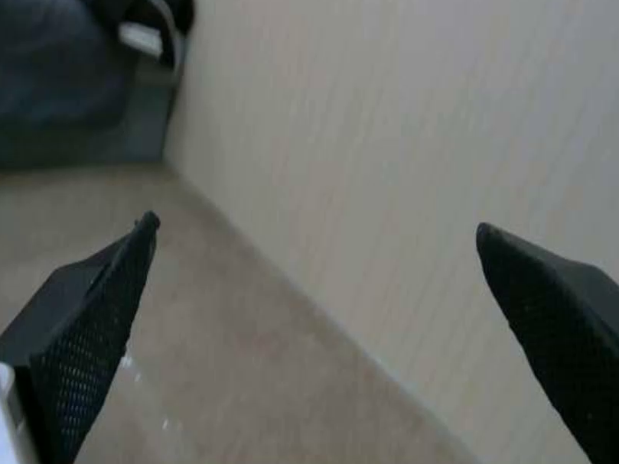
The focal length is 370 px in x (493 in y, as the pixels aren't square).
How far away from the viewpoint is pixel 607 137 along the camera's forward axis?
1.790 ft

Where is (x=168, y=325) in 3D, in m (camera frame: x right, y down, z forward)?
(-0.232, 0.115, 0.606)

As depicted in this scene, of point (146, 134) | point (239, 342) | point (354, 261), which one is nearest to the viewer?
point (239, 342)

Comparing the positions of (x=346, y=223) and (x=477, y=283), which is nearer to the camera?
(x=477, y=283)

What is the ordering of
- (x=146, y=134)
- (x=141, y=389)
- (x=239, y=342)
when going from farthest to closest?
1. (x=146, y=134)
2. (x=239, y=342)
3. (x=141, y=389)

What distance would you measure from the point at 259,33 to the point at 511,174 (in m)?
0.557

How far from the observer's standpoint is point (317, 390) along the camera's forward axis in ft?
2.064

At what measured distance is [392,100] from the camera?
70.2cm

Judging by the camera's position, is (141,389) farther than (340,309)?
No

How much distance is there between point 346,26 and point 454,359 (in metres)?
0.509

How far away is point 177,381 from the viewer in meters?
0.530

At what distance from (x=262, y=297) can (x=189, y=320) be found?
0.173 meters

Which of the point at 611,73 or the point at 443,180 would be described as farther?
the point at 443,180

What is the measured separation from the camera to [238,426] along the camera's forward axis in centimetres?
51.6

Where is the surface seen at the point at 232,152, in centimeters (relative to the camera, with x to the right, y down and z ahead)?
(-18.9, -14.6, 92.2)

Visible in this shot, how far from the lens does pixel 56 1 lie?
697 mm

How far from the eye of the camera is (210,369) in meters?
0.572

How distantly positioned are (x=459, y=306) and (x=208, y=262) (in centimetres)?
49.1

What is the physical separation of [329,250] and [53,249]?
1.694 ft

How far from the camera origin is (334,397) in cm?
63.4

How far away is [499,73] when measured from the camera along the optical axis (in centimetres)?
60.7

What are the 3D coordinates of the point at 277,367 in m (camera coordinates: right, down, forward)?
(-0.055, 0.172, 0.633)

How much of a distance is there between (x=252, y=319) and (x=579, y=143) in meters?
0.562
